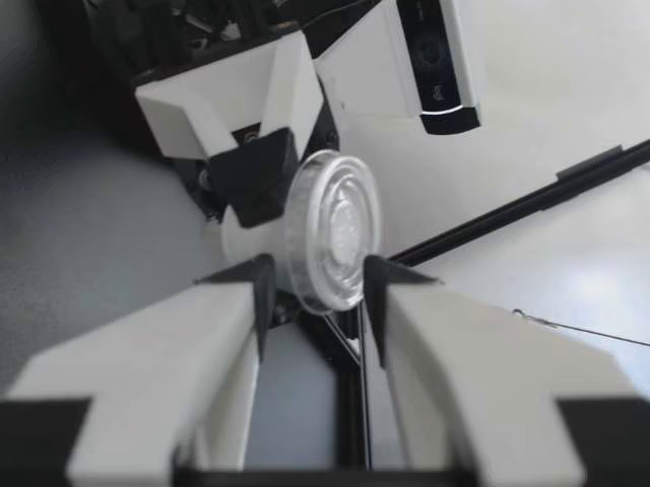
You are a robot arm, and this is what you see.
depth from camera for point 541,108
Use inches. about 29.9 inches
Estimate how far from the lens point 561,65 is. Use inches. about 29.6 inches
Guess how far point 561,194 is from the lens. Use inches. about 28.8 inches
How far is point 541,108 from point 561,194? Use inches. about 4.2 inches
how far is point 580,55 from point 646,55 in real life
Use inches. about 2.8 inches
